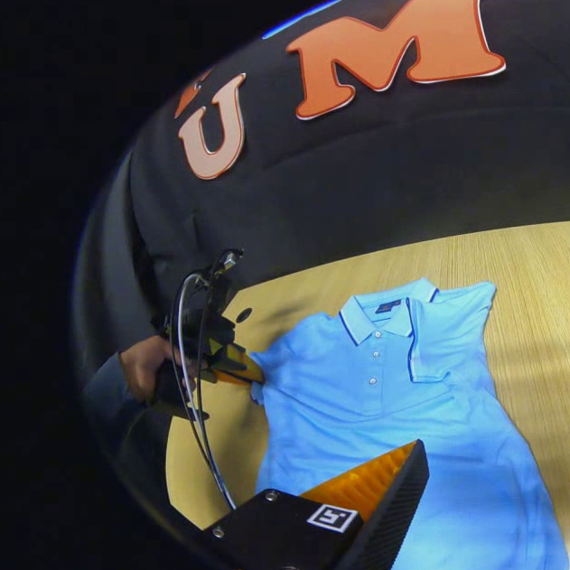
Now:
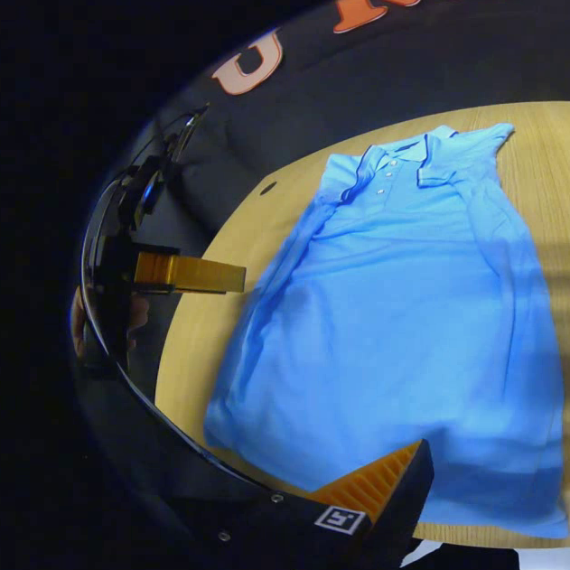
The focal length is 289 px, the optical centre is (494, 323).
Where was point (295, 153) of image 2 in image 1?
[269, 271]
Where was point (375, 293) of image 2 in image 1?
hidden
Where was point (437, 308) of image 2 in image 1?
[462, 526]
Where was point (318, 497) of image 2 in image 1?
on the gripper
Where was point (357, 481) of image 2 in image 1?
on the gripper
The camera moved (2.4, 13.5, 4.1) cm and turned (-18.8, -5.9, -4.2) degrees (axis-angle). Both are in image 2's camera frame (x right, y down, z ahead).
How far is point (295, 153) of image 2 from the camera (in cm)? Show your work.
Same point in image 1: (269, 271)
Lens distortion: too large to triangulate
Depth ≈ 48.9 cm
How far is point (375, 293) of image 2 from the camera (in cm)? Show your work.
Same point in image 1: hidden, so can't triangulate
Depth ≈ 21.7 cm
